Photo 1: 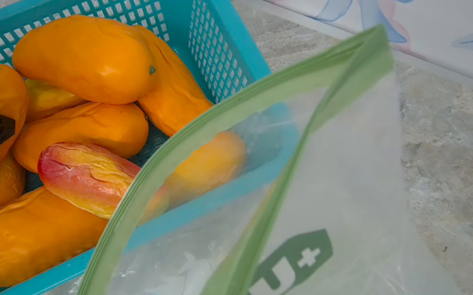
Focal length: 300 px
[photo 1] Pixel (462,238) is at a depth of thirty-four centimetres.
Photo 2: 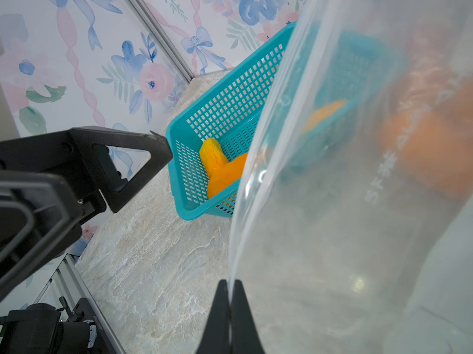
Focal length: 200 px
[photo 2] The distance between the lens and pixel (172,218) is forty-six centimetres.
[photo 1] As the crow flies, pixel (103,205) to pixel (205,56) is twenty centimetres.
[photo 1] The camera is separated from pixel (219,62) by thirty-four centimetres.
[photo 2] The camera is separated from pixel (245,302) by eight centimetres.
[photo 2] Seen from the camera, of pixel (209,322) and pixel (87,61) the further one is pixel (87,61).
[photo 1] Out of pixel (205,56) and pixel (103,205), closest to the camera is pixel (103,205).
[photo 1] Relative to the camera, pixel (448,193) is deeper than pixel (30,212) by nine centimetres.
